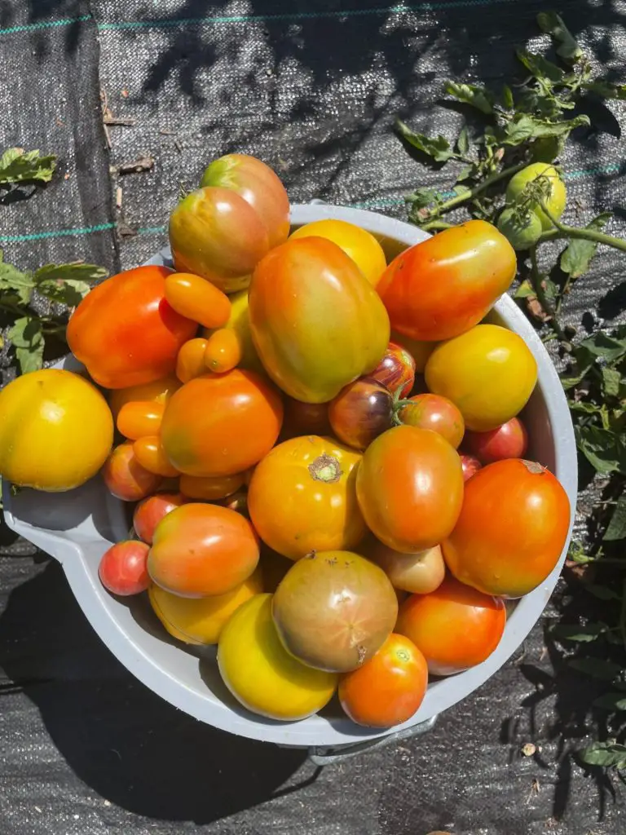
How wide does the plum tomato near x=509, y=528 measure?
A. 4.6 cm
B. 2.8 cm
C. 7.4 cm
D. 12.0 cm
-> C. 7.4 cm
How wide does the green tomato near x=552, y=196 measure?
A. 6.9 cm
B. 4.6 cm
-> B. 4.6 cm
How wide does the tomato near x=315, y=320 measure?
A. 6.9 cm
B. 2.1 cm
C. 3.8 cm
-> A. 6.9 cm
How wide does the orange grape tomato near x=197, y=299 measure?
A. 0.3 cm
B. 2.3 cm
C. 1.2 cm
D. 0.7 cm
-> B. 2.3 cm
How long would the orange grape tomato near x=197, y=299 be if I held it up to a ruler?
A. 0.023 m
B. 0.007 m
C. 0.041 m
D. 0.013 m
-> C. 0.041 m
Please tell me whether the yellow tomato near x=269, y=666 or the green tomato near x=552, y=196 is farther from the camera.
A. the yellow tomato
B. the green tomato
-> B. the green tomato
